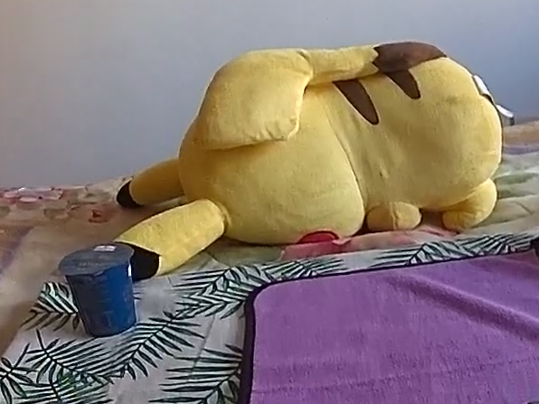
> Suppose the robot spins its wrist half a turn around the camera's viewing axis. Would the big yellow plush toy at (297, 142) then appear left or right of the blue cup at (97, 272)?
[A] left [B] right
A
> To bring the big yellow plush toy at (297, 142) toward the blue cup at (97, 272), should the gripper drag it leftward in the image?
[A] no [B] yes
B
